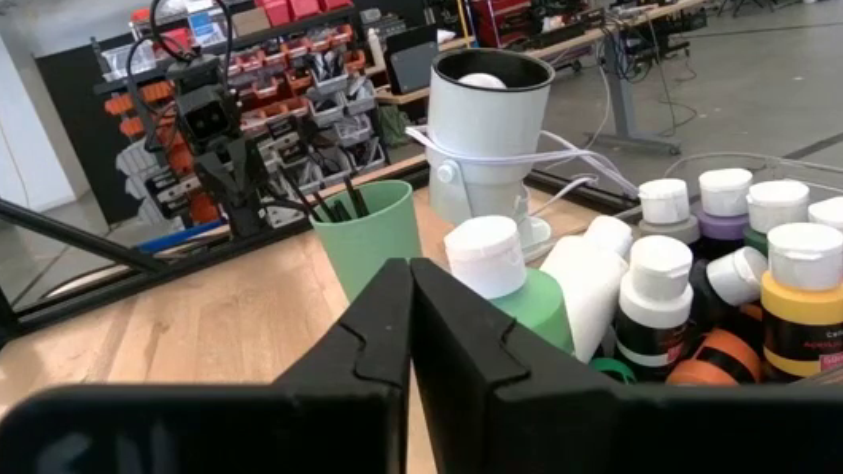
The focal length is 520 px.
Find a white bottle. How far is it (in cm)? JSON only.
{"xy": [656, 298], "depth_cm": 26.7}
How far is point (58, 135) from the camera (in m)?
4.61
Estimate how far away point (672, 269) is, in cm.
26.1
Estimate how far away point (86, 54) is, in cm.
351.7
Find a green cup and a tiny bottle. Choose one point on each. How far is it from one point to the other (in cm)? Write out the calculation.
Green cup: pixel (376, 237), depth ≈ 38.9 cm
Tiny bottle: pixel (807, 283), depth ≈ 23.4 cm
Difference across the image ≈ 19.0 cm
Depth difference = 38.9 − 23.4 = 15.5 cm
Straight-line distance = √(difference across the image² + depth difference²) = √(19.0² + 15.5²) = 24.5 cm
